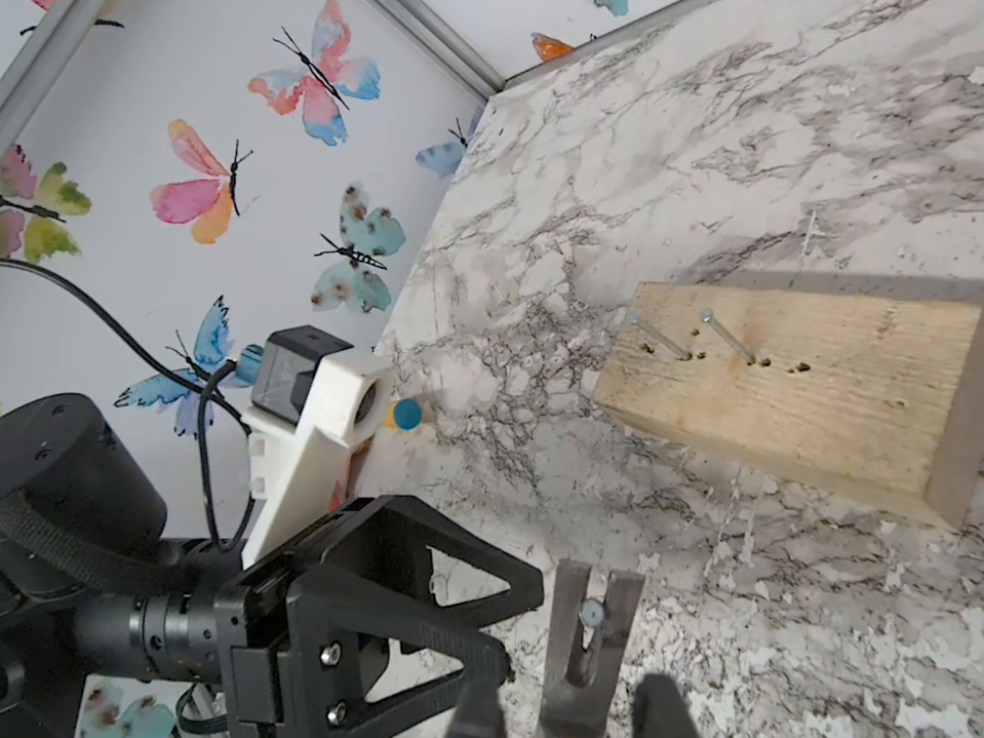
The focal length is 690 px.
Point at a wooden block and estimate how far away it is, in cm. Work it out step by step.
Location: (876, 424)
Edges: (773, 473), (831, 294)
Apparent span = sqrt((831 - 773)**2 + (473 - 294)**2) = 188 px
Physical span ~ 8.4 cm
Distance from the camera = focal length * physical span / apparent span = 690 * 8.4 / 188 = 30.8 cm
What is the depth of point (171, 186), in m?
0.715
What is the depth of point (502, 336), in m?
0.604
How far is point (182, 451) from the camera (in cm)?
72.8
